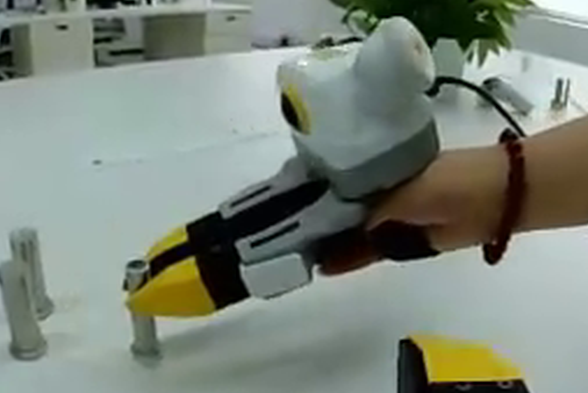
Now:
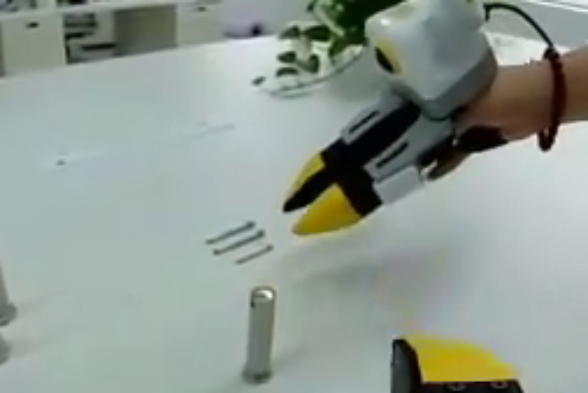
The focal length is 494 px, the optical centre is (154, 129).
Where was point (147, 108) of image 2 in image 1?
[180, 113]
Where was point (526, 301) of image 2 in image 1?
[553, 315]
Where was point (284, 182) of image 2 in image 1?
hidden
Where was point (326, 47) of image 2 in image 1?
hidden
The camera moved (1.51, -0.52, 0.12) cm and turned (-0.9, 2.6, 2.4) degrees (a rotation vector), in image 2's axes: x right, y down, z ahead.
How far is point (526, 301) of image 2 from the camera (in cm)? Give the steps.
Match in image 1: (553, 315)
Lens distortion: too large to triangulate
Depth ≈ 27.9 cm
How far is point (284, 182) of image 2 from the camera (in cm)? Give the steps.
Match in image 1: hidden, so can't triangulate
Depth ≈ 51.7 cm
